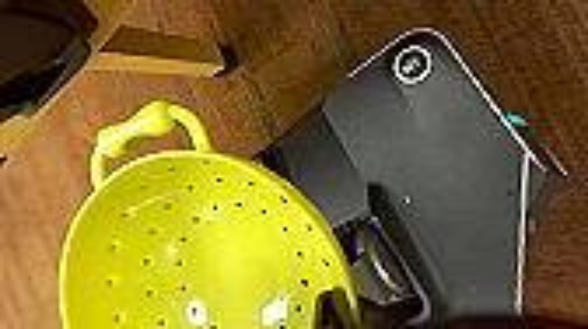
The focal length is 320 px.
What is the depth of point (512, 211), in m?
0.44
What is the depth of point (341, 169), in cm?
62.2
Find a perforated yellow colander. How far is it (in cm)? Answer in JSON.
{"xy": [201, 253], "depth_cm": 17.3}
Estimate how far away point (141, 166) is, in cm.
14.7
